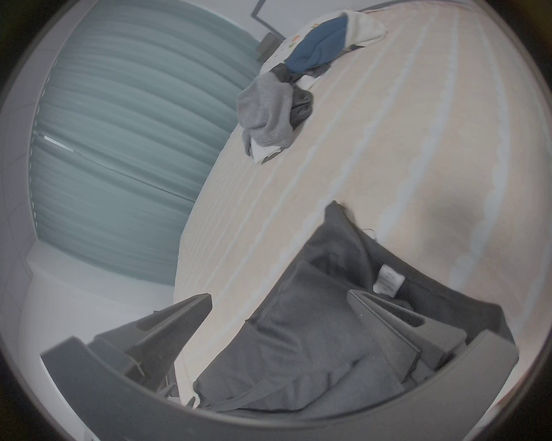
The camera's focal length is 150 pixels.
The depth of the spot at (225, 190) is twenty-one inches.
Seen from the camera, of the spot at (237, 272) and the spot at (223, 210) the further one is the spot at (223, 210).
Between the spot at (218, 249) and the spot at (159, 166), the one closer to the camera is the spot at (218, 249).
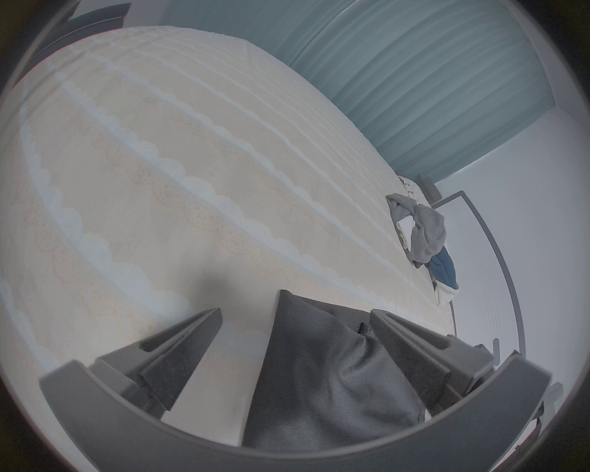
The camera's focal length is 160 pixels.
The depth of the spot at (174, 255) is three inches.
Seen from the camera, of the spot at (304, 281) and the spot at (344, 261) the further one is the spot at (344, 261).
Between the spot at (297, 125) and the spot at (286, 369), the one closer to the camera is the spot at (286, 369).
